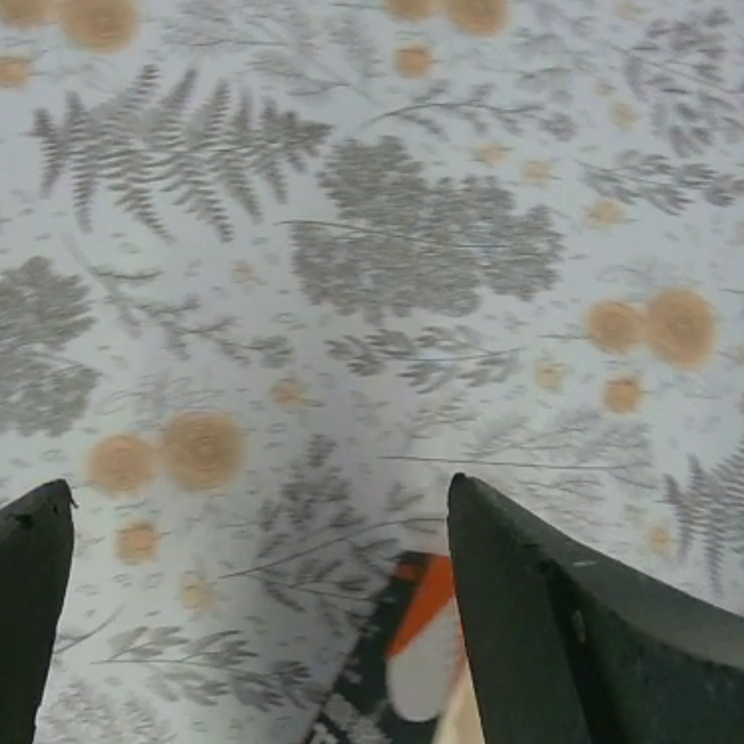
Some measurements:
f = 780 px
Operator: What distance along the pointing axis separates the jaws from the packet @ (x=389, y=715) in millimetres? A rough figure will do.
Robot: Around 25 millimeters.
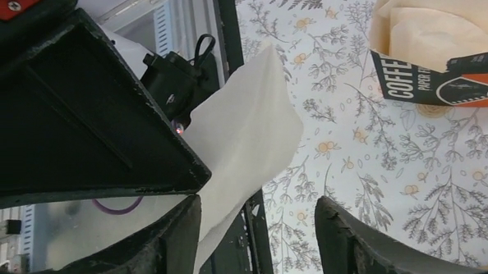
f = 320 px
Operator: What distance along the pointing axis separates the jaws from the orange packet @ (x=460, y=82) in millimetres? A rough figure will do.
Robot: Around 168 millimeters.
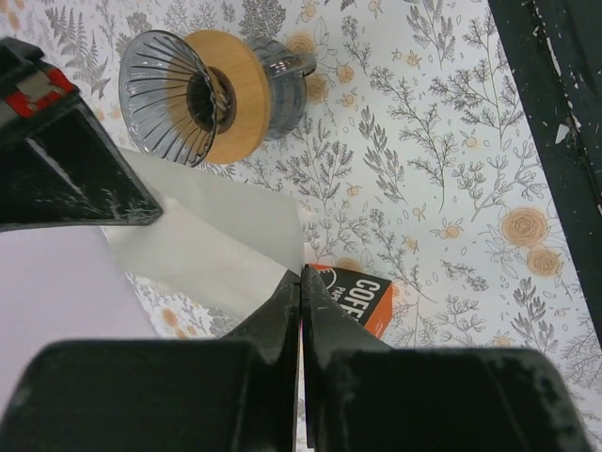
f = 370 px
Operator: What distance along the pointing axis separates the jaws from the orange filter packet @ (x=362, y=303) in millimetres? A rough figure will do.
Robot: Around 111 millimeters.
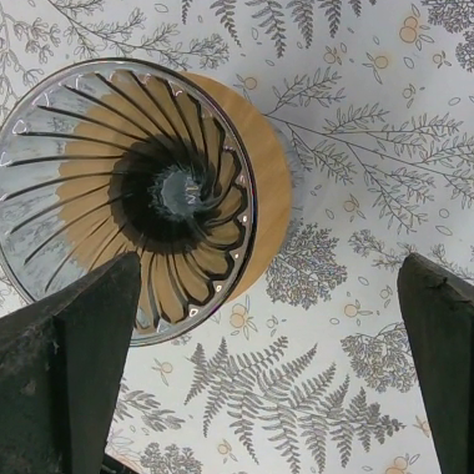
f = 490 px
Operator: What distance along the pointing axis separates the jaws from the dripper @ (x=127, y=200) in millimetres? A rough figure will do.
Robot: Around 76 millimeters.
